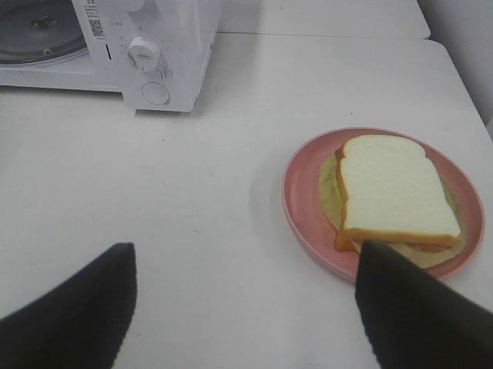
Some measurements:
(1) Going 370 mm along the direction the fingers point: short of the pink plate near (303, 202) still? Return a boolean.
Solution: False
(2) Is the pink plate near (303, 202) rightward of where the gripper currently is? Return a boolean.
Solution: True
